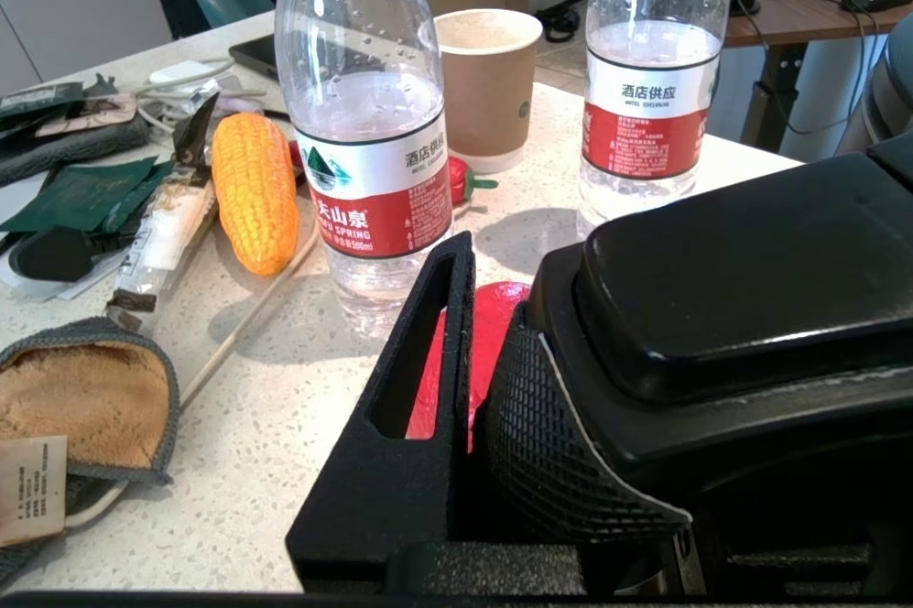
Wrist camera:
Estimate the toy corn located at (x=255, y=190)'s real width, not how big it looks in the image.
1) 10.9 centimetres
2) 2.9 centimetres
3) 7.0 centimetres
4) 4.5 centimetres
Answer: 4) 4.5 centimetres
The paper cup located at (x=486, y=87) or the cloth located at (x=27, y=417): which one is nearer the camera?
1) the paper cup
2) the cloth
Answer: 2) the cloth
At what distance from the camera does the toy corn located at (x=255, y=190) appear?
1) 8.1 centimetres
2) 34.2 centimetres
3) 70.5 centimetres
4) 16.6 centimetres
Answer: 2) 34.2 centimetres
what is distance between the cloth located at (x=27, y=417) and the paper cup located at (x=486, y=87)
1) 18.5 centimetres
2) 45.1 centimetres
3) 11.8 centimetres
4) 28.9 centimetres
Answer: 4) 28.9 centimetres
